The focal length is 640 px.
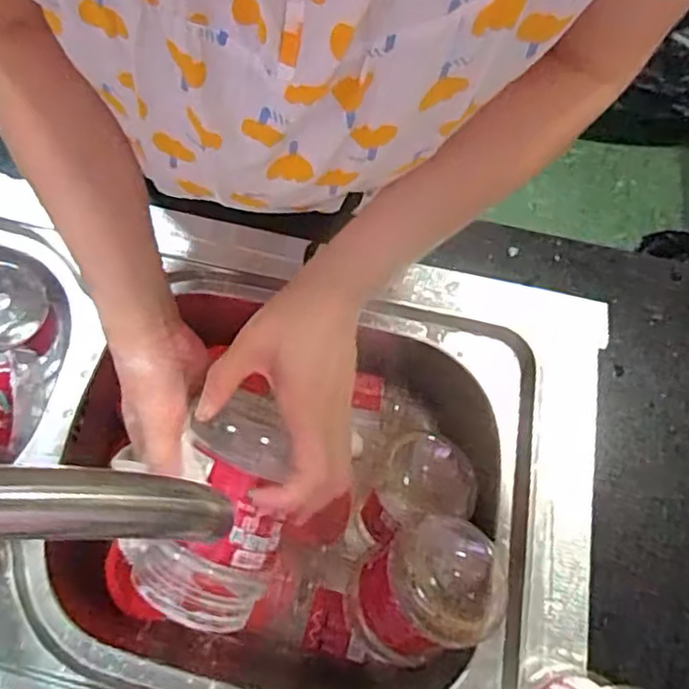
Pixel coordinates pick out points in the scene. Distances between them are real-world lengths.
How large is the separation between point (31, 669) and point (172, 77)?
43.1 centimetres

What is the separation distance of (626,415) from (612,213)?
1.084 meters

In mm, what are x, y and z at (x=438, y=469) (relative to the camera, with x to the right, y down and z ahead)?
(79, 106, 607)

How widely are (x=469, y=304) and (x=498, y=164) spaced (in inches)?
9.32

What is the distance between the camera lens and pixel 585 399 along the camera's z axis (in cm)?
59.9

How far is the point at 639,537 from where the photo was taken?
0.570 meters

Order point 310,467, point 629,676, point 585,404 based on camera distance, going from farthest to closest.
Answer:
point 585,404
point 629,676
point 310,467

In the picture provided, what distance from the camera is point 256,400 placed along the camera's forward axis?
0.430 m

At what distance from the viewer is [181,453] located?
0.414m

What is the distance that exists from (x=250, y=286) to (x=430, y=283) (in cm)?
17.5

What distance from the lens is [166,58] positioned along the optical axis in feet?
0.901

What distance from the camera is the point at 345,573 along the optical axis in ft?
2.294

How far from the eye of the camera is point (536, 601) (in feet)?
1.781

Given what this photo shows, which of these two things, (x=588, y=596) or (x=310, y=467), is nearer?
(x=310, y=467)

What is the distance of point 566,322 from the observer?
0.621 meters

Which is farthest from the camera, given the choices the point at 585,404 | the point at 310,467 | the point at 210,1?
the point at 585,404

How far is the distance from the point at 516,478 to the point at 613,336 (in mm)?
161

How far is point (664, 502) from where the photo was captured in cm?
58.3

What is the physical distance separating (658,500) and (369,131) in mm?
426

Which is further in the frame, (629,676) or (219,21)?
(629,676)

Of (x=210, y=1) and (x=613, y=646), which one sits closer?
(x=210, y=1)

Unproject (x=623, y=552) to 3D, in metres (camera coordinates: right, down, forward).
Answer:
(0.216, 0.158, 0.564)

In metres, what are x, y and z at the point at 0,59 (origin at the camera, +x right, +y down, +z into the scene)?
(-0.197, -0.164, 0.332)
